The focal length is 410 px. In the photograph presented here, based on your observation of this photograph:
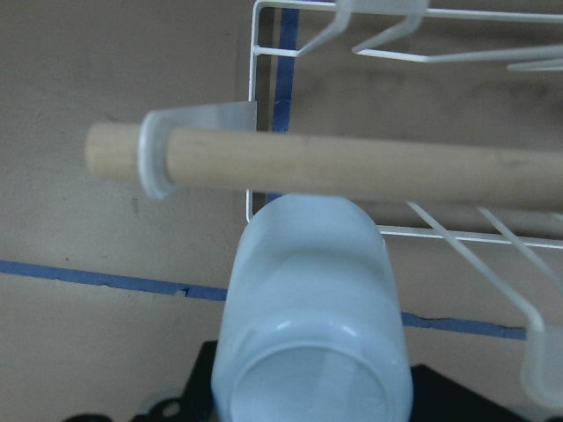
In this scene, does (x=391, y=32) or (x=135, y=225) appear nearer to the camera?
(x=391, y=32)

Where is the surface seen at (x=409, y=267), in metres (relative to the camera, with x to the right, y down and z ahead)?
(0.085, 0.038, 0.275)

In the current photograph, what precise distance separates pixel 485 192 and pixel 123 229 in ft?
0.827

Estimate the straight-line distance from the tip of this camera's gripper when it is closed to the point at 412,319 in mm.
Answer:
148

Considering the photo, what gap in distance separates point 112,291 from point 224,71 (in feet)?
0.575

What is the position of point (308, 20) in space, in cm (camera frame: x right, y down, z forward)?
(1.5, -11.2, 24.0)

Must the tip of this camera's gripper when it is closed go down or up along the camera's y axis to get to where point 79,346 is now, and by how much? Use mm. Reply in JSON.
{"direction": "down", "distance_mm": 46}

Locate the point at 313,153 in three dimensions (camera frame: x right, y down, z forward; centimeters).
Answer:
(0.6, -1.2, 8.6)

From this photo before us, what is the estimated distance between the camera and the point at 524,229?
0.261 meters

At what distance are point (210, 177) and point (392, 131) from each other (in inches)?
7.47

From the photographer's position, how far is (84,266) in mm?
294

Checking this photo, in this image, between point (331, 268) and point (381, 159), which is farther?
point (331, 268)

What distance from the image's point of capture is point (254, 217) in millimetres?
166

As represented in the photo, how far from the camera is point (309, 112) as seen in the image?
254mm

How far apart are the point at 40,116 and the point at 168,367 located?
200 mm

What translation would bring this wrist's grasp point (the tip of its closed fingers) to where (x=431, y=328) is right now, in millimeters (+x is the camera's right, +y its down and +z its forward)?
(91, 24, 125)

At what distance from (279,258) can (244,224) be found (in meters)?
0.151

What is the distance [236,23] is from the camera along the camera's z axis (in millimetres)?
245

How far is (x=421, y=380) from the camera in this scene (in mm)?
131

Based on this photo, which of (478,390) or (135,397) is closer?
(478,390)

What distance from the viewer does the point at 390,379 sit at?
10.5 cm

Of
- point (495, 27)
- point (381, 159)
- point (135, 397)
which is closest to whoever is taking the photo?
point (381, 159)

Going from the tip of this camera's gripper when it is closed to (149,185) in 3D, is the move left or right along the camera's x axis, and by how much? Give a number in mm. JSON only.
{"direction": "left", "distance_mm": 41}

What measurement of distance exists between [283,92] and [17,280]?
0.238 metres

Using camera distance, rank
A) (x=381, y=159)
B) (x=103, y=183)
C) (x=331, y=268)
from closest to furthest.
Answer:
(x=381, y=159) → (x=331, y=268) → (x=103, y=183)

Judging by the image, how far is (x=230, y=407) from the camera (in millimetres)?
109

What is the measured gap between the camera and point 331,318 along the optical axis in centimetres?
10.5
